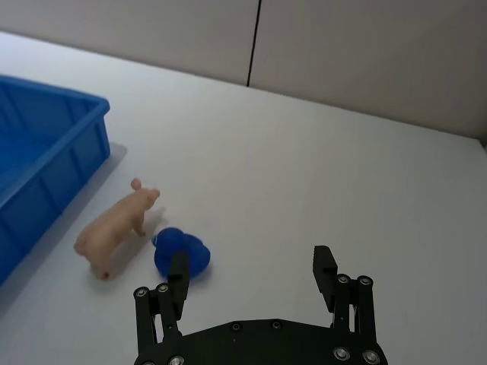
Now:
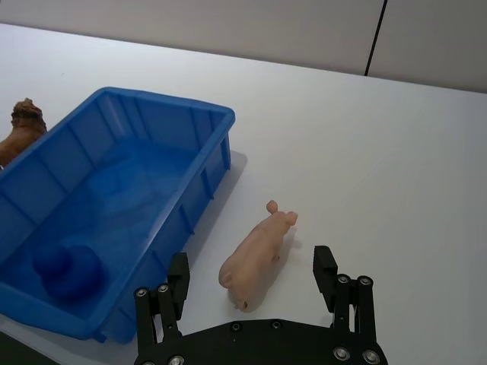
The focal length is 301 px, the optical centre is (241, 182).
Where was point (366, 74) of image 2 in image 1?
[248, 85]
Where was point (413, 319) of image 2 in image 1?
[253, 275]
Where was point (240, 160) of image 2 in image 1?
[120, 151]
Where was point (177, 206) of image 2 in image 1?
[36, 178]
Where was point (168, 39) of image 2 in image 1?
[59, 36]
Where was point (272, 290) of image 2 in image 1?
[134, 260]
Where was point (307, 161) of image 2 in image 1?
[183, 153]
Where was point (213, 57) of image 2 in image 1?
[106, 58]
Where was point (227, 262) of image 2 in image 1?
[84, 230]
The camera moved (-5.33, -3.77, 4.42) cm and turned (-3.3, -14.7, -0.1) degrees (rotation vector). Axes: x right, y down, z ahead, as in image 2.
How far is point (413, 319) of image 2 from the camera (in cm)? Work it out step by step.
Match in image 1: (253, 275)
Lens distortion: small
Corrected for the turn = (253, 275) rotated by (3.3, 14.7, 0.1) degrees = (332, 260)
Parallax in x = 332 - 413 = -81 px
Pixels from centre = 332 - 241 = 91 px
Depth = (focal length · move right - pixels from centre · move ahead) / parallax = (301 · (-5.33) - 91 · 4.42) / (-81) = (-1604.33 - 402.22) / (-81) = -2006.55 / (-81) = 24.8 cm
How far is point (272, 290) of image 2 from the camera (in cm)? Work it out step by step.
Match in image 1: (134, 260)
Lens distortion: small
Corrected for the turn = (134, 260) rotated by (3.3, 14.7, 0.1) degrees = (216, 238)
Parallax in x = 216 - 272 = -56 px
Pixels from centre = 216 - 241 = -25 px
Depth = (focal length · move right - pixels from centre · move ahead) / parallax = (301 · (-5.33) - (-25) · 4.42) / (-56) = (-1604.33 - (-110.5)) / (-56) = -1493.83 / (-56) = 26.7 cm
